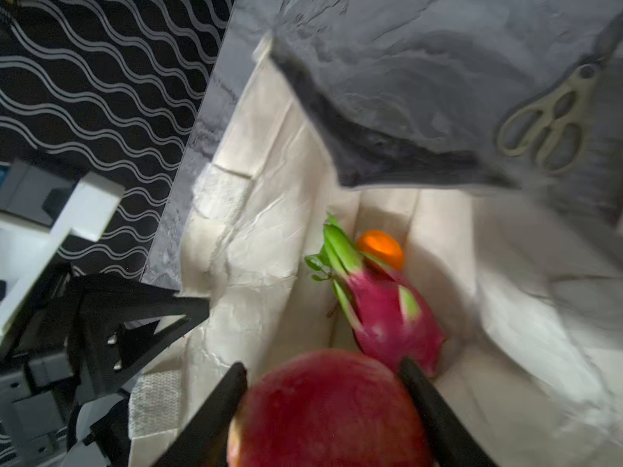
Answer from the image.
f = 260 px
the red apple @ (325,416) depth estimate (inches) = 2.5
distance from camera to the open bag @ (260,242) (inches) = 9.0
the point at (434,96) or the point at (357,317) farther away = point at (434,96)
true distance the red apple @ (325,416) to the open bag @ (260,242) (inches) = 6.8
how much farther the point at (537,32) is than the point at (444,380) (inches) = 2.7
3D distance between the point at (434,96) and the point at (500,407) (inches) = 13.5
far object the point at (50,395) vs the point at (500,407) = point at (500,407)
